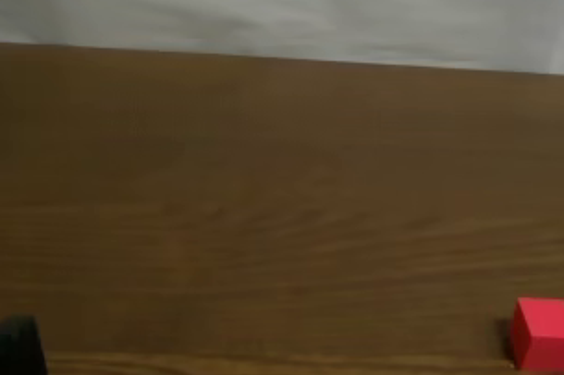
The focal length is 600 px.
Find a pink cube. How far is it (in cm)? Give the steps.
Pixel: (544, 331)
Opposite edges: (546, 300), (546, 370)
Size in the image = 370 - 300 = 70 px
True size ≈ 3.5 cm
Depth = focal length × true size / size in the image = 600 × 3.5 / 70 = 30.0 cm
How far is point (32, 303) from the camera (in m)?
0.322
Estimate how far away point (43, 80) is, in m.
0.544
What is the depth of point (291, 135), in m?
0.493
